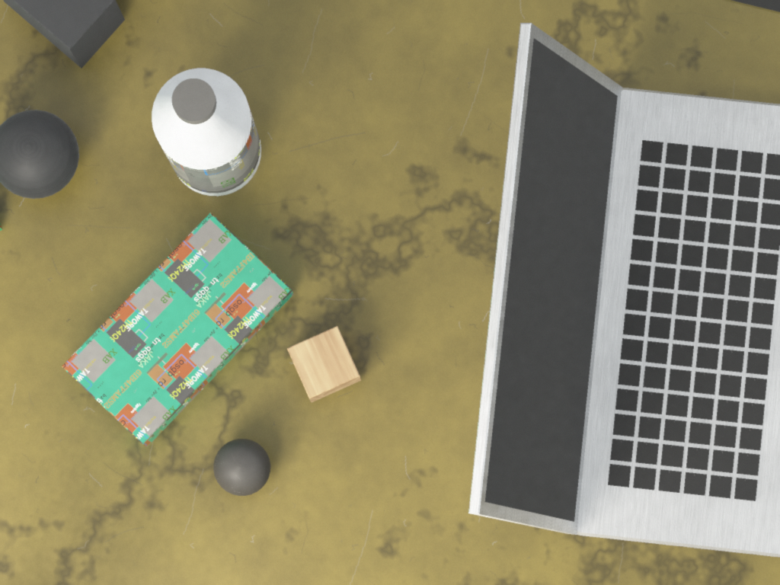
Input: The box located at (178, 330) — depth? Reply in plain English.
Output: I'd estimate 208 cm.
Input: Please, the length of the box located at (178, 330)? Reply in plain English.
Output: close to 16 cm
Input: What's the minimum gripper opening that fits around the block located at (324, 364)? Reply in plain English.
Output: Around 4 cm across.
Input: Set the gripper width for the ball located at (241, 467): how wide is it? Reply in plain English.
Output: 4 cm
